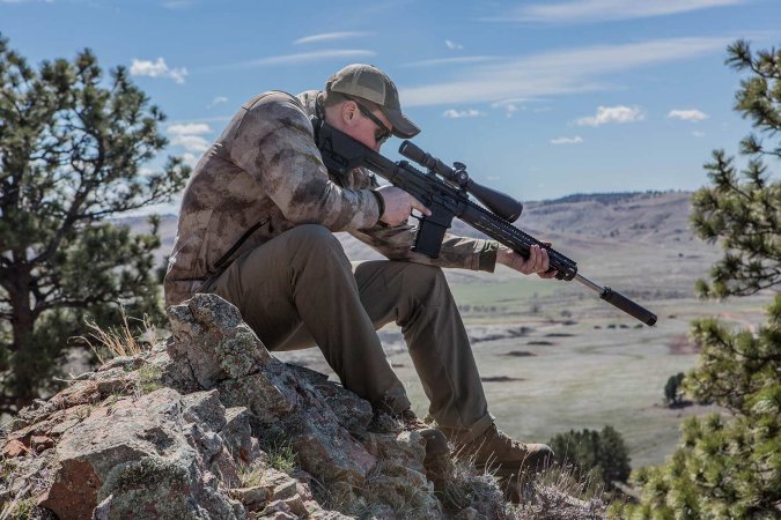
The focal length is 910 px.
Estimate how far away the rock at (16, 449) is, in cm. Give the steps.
Endpoints: (0, 454), (29, 449)
True span ≈ 14.8 cm
Span in pixels = √((29 − 0)² + (454 − 449)²) = 29 px
Distance = focal length × true span / span in pixels = 910 × 14.8 / 29 = 464.4 cm
